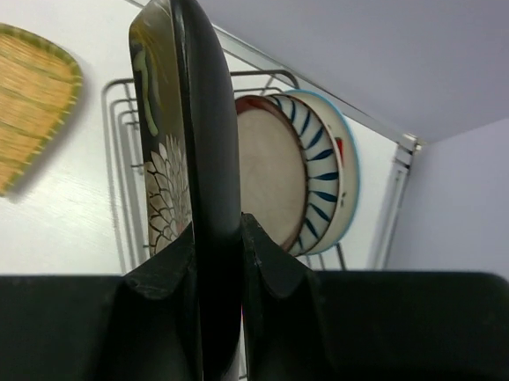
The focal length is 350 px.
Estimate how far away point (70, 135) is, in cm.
47.6
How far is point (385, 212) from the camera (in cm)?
59.3
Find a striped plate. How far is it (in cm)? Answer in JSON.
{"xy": [320, 147], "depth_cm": 37.3}
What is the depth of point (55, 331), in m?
0.03
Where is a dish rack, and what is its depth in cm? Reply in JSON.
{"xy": [124, 158], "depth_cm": 48.8}
